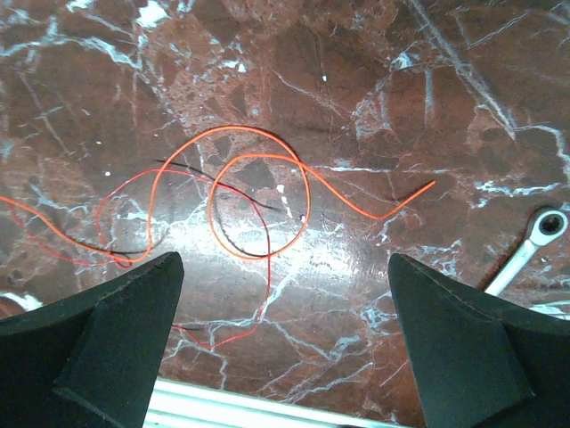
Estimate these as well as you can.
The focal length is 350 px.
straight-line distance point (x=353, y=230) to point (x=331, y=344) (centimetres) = 11
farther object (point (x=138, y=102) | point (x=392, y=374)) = point (x=392, y=374)
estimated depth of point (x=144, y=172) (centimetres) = 27
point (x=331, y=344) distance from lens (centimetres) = 31
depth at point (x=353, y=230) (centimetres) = 27
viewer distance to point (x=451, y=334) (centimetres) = 10
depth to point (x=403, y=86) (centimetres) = 23
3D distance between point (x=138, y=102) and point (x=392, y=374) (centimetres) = 31
